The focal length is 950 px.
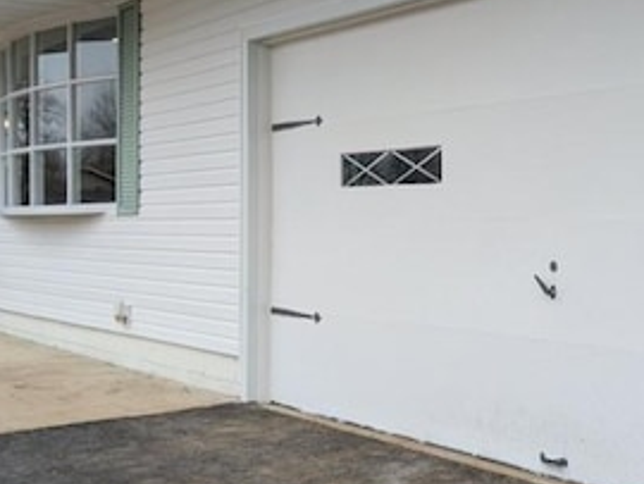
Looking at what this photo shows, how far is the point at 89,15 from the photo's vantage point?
8355 mm

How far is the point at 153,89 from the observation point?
751cm

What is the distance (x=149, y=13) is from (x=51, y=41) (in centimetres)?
168

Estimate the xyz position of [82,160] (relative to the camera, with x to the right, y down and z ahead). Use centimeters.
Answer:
(-202, -71, 855)

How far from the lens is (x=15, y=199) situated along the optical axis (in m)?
9.79

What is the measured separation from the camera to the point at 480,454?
4697 mm

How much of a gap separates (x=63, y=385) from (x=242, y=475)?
3.07 meters

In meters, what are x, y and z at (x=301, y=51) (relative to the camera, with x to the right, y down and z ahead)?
(-0.11, -1.21, 6.04)

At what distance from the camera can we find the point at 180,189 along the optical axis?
7.18m

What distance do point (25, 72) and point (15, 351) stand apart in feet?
8.48

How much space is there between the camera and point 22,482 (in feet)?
15.4

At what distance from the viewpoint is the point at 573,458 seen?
13.7 ft

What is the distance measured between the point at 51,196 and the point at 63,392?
8.52 feet

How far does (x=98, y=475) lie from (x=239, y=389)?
5.92ft

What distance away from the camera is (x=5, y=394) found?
6.95 m

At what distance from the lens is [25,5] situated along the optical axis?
8380mm

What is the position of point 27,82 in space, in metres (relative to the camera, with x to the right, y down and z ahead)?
(-2.69, -1.49, 9.26)
